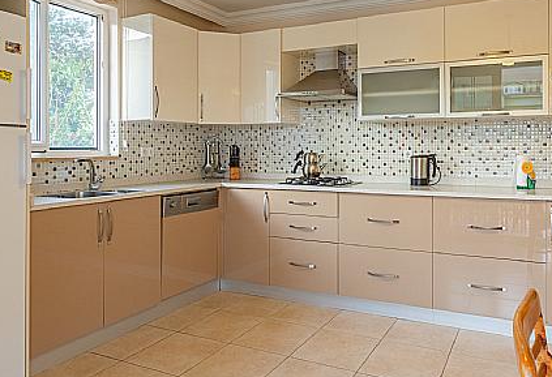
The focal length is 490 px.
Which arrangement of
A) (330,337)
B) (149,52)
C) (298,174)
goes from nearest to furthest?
(330,337), (149,52), (298,174)

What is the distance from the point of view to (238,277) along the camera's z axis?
4.00 meters

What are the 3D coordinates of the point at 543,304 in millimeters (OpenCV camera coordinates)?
(1594, 695, 2836)

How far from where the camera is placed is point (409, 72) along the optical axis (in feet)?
11.4

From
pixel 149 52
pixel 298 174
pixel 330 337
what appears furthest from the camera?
pixel 298 174

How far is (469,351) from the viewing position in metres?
2.80

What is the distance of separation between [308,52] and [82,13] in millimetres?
1733

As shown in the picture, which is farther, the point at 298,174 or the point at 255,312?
the point at 298,174

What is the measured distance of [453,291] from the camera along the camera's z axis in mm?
3110

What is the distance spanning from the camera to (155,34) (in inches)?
145

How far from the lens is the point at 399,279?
10.8 ft

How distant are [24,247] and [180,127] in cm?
213

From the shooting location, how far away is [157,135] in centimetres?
420

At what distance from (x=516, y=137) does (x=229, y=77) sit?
7.73ft

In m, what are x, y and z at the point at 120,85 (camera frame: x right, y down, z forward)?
(-1.14, -0.78, 3.79)

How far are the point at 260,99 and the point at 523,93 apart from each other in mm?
2074

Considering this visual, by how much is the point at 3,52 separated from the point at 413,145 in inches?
108

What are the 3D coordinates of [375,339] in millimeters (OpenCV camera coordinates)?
(610, 916, 3037)

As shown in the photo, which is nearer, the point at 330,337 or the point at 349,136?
the point at 330,337

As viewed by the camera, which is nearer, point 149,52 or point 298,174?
point 149,52

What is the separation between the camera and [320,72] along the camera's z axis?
13.1 ft

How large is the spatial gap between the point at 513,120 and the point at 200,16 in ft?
9.11

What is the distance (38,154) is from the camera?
3.31 metres
